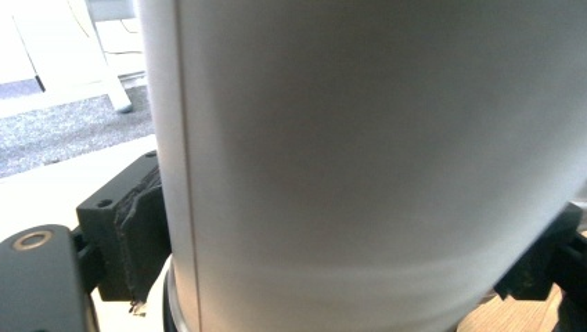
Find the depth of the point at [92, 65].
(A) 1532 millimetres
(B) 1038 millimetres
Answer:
A
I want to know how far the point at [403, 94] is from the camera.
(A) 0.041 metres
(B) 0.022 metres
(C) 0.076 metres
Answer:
A
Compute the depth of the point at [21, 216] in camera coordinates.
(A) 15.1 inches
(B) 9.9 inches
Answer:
B
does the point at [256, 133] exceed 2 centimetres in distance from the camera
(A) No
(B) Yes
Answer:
B
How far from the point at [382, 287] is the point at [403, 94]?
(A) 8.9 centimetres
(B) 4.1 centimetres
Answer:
B
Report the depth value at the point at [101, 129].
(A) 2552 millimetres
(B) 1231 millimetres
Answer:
B
